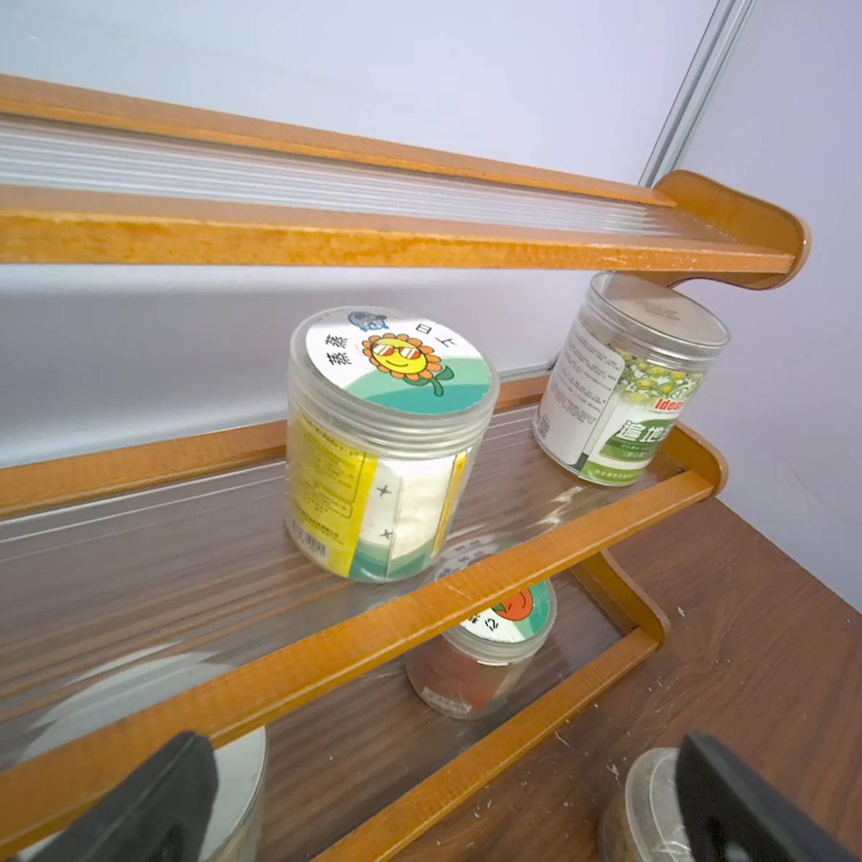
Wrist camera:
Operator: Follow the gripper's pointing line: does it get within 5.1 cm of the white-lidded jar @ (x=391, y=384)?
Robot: Yes
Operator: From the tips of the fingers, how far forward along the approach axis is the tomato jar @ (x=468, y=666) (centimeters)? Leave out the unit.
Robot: 14.2
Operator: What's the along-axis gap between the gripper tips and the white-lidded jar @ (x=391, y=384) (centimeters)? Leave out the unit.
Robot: 11.0
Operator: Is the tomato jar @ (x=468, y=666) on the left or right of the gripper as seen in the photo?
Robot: right
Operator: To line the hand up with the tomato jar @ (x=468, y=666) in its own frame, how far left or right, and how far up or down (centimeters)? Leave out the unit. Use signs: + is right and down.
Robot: [1.9, 14.6]
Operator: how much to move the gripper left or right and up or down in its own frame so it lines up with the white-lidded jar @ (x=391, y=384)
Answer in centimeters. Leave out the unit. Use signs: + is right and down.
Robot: [-1.7, -2.9]
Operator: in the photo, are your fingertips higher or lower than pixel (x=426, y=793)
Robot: Higher
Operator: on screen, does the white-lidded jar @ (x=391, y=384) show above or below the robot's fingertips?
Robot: Above
